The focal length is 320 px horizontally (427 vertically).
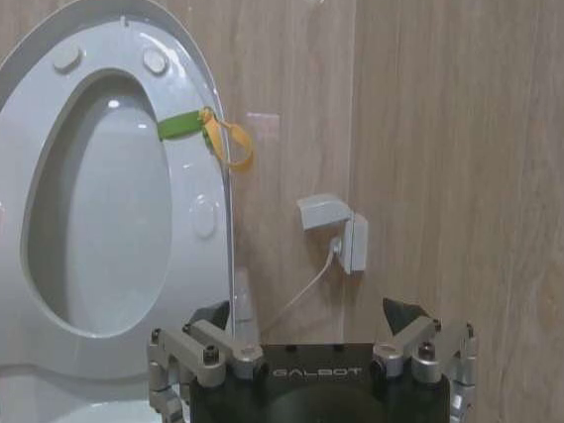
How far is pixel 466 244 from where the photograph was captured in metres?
0.413

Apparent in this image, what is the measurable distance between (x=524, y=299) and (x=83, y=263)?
0.618 meters

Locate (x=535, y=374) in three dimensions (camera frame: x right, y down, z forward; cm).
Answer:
(25.9, 12.5, 31.1)

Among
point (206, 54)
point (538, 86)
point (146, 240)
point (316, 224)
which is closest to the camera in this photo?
point (538, 86)

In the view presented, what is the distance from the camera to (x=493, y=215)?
14.43 inches

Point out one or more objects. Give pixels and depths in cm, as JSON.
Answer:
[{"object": "raised toilet lid", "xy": [94, 167], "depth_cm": 54.4}]

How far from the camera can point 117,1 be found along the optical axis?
0.569m

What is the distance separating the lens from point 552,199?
293 mm

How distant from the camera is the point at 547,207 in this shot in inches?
11.72

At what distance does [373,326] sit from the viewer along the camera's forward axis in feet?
2.366

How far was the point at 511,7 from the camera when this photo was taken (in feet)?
1.115

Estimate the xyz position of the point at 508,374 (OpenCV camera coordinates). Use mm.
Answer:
(255, 138, 344)

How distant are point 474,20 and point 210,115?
0.379 meters

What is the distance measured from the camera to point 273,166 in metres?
0.902

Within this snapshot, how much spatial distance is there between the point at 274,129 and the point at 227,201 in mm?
433

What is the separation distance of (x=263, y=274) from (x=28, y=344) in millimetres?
547

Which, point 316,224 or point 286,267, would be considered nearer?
point 316,224

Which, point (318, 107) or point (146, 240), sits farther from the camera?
point (318, 107)
